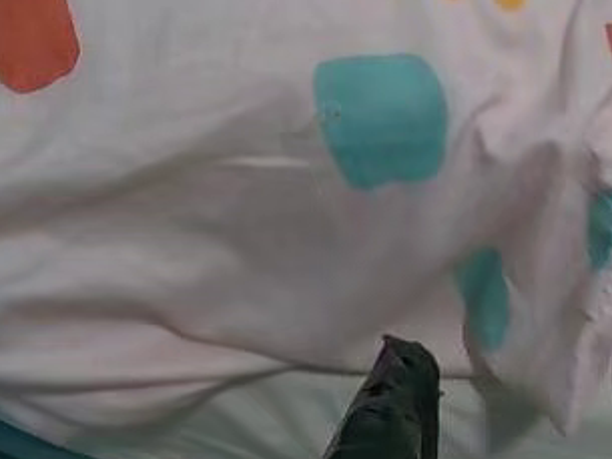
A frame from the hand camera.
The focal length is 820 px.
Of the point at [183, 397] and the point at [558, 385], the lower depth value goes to the point at [558, 385].
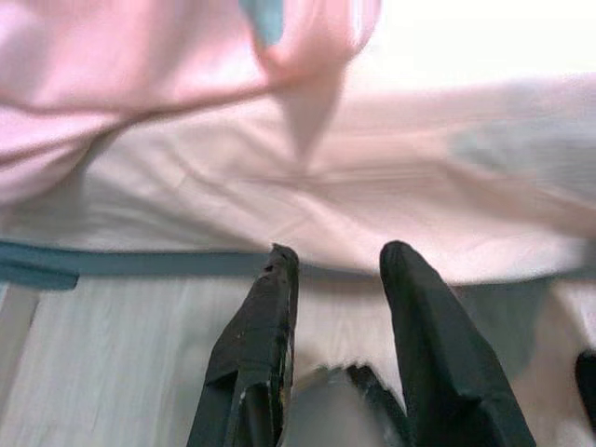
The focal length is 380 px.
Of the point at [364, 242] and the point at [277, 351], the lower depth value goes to the point at [277, 351].
